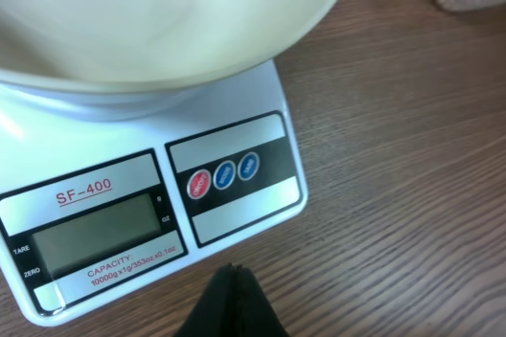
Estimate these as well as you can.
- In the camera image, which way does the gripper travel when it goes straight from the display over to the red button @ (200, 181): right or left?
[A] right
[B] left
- [A] right
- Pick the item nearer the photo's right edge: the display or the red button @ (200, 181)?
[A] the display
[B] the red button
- [B] the red button
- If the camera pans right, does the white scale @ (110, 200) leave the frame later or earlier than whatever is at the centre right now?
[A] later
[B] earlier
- [B] earlier
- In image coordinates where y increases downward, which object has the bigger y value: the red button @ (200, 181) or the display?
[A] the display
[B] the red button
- [A] the display
